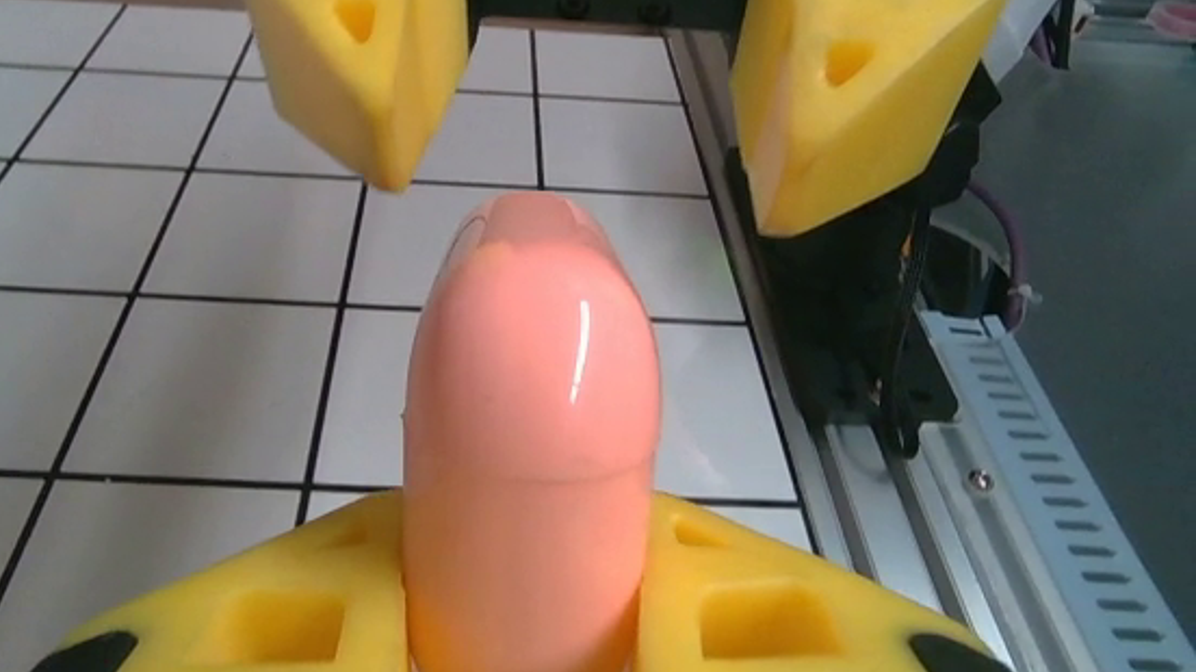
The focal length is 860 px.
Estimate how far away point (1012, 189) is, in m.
0.53
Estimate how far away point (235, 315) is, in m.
0.41
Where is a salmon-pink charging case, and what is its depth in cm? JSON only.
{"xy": [534, 382], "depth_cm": 6.3}
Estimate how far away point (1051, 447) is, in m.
0.38
